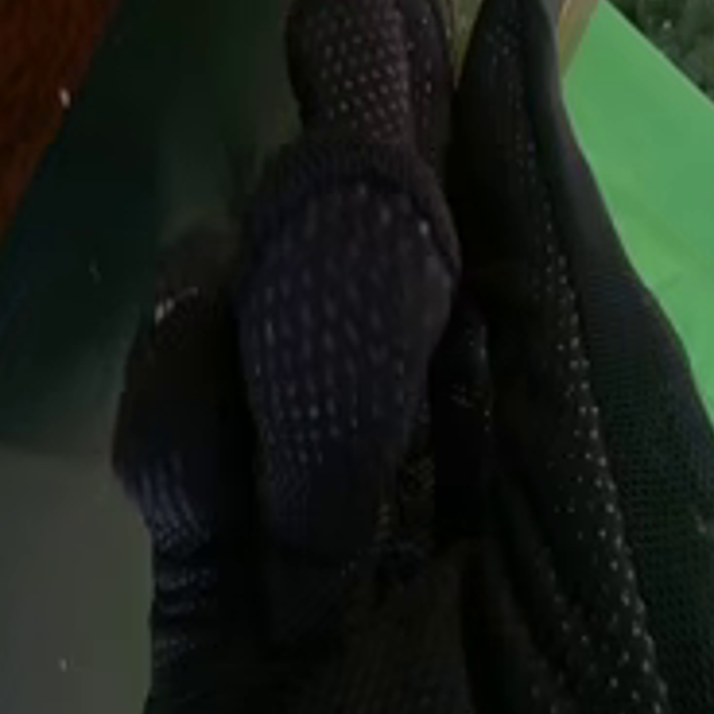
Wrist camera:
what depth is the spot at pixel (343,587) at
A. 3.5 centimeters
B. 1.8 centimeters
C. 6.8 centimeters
C
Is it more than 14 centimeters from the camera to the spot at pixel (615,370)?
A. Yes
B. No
B
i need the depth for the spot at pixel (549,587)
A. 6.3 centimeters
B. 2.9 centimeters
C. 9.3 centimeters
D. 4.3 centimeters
A
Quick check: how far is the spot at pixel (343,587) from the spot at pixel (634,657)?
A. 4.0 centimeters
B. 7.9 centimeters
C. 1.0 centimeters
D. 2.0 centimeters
A
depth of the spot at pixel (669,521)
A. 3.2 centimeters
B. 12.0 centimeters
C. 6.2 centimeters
C
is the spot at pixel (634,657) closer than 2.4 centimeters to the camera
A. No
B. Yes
A
